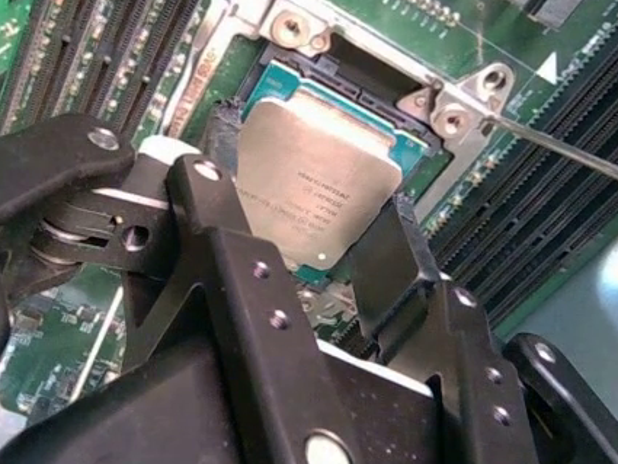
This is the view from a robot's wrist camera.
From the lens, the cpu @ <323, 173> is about 0.147 m away.
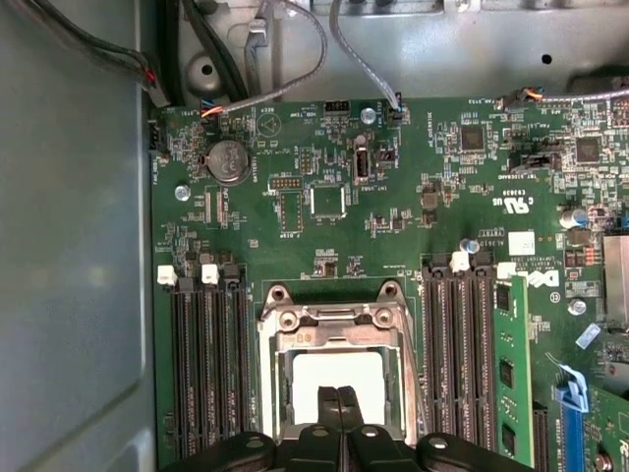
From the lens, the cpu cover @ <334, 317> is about 0.186 m away.
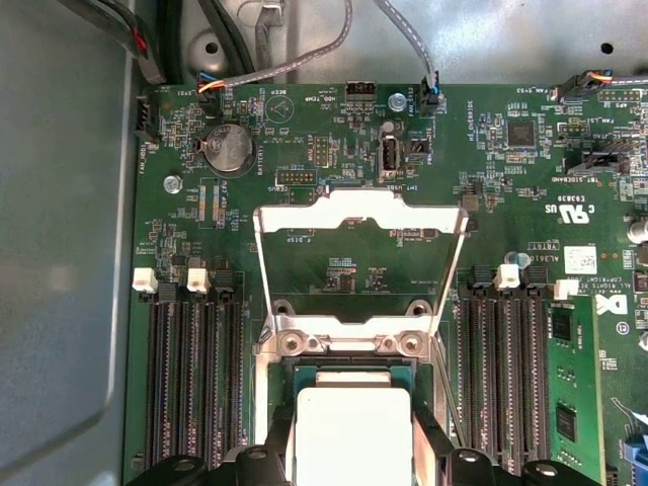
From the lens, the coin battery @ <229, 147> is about 0.163 m away.
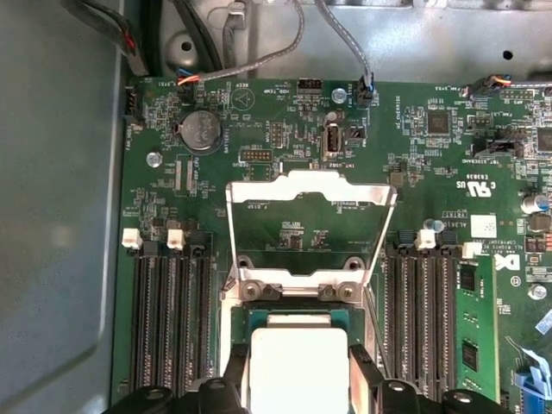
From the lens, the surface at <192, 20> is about 0.192 m away.
